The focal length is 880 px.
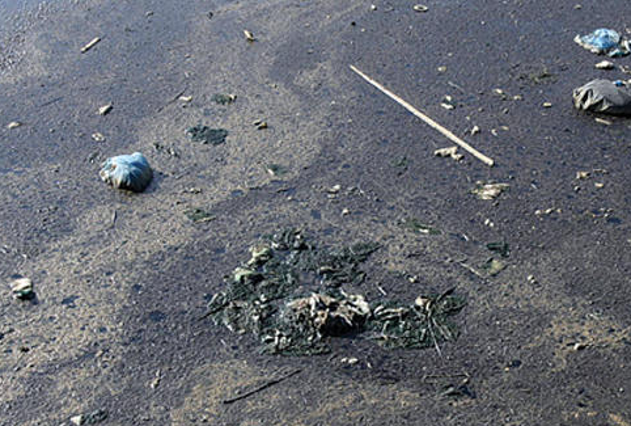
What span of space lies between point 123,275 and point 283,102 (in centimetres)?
172

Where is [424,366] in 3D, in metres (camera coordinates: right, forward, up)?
(0.44, 3.49, -0.61)

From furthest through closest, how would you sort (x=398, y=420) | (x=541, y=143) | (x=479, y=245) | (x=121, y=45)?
(x=121, y=45)
(x=541, y=143)
(x=479, y=245)
(x=398, y=420)

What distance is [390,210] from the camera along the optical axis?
14.3ft

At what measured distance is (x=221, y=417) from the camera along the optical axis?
10.9ft

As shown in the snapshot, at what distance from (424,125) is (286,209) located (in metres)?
1.12

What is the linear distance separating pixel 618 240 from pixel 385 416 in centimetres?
160

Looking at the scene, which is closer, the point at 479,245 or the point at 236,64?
the point at 479,245

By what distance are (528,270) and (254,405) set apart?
1427mm

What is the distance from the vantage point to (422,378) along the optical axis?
3.44 metres

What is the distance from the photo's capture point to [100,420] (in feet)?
10.8

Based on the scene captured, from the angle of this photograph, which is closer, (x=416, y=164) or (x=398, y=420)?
(x=398, y=420)

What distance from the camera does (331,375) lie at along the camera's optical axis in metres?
3.46

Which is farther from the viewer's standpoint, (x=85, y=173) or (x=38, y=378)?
(x=85, y=173)

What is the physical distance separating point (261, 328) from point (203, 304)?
0.29 metres

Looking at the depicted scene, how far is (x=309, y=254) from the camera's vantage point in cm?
404

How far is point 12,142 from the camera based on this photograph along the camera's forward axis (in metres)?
4.83

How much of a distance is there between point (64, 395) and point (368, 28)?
3524 millimetres

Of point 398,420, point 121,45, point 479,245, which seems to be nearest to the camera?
point 398,420

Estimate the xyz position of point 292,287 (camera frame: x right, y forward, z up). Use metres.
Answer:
(-0.10, 3.85, -0.33)

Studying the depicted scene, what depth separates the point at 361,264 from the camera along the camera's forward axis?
3998 mm

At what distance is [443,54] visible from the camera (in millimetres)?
5710

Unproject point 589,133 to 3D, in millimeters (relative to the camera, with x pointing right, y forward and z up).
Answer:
(1558, 4951, 453)
